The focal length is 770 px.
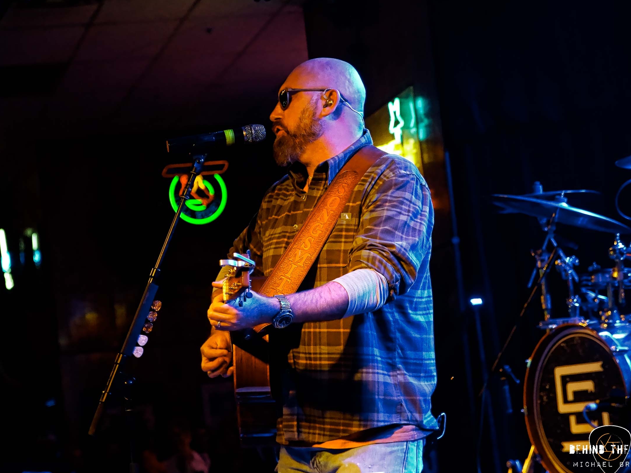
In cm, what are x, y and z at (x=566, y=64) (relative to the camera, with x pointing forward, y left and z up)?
(490, -159, 109)

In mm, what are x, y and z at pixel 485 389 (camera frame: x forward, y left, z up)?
(4798, -1061, -956)

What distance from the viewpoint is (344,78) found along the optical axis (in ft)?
8.63

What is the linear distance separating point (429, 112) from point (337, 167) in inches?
111

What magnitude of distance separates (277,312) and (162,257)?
2.70 feet

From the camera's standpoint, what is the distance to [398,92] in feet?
18.2

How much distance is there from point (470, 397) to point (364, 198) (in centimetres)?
302

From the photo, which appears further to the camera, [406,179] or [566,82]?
[566,82]

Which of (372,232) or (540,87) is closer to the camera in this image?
(372,232)

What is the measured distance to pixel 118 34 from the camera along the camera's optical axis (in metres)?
7.37

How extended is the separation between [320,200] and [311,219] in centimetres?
7

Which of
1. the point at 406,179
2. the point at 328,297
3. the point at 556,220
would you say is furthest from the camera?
the point at 556,220

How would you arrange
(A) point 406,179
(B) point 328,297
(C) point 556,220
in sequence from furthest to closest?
(C) point 556,220, (A) point 406,179, (B) point 328,297

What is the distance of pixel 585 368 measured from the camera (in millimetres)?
4298

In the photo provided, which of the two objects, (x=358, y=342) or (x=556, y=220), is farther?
(x=556, y=220)

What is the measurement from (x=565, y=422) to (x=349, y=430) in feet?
8.51

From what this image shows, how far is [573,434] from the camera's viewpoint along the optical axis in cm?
424

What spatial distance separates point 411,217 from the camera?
2.17 metres

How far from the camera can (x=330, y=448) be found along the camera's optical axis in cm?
216

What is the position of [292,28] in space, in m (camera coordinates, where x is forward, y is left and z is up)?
(7.60, 0.22, 2.07)

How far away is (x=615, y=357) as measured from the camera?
4030 mm

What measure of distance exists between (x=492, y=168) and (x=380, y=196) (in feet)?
10.2

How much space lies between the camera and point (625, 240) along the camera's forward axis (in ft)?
16.9
